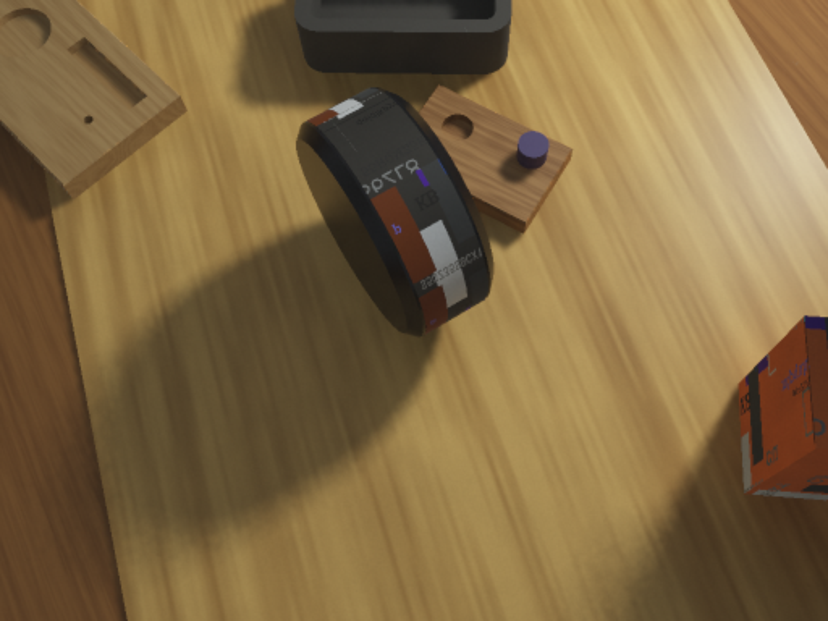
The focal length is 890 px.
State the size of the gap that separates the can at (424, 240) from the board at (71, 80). 8.0 centimeters
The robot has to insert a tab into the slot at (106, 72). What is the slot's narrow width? 1.0 centimeters
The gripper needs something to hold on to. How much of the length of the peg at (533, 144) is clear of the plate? 0.9 centimeters
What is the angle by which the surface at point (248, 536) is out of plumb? 90°
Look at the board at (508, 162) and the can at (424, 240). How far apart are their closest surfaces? 1.2 centimeters
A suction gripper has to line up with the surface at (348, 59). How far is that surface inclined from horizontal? 90°
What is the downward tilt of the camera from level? 67°
